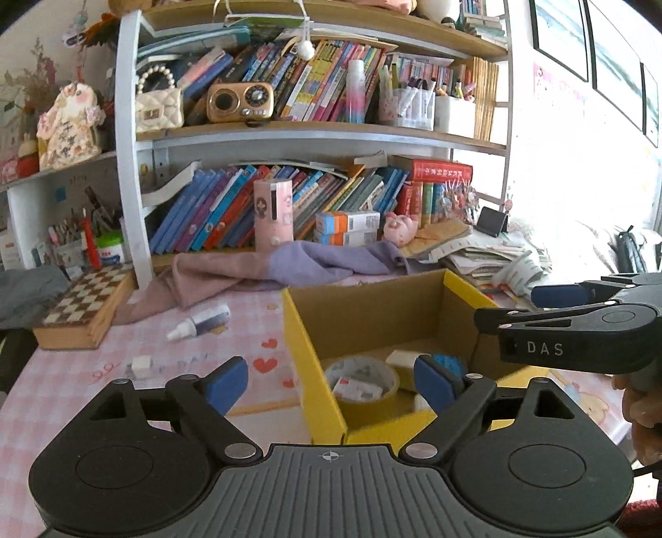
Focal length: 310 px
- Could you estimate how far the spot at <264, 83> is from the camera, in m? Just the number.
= 0.519
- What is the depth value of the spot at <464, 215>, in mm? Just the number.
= 760
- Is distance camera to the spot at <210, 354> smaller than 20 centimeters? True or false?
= False
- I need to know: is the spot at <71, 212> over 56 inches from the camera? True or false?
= False
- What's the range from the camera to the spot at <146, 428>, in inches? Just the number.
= 2.4
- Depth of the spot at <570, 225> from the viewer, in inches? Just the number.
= 43.0
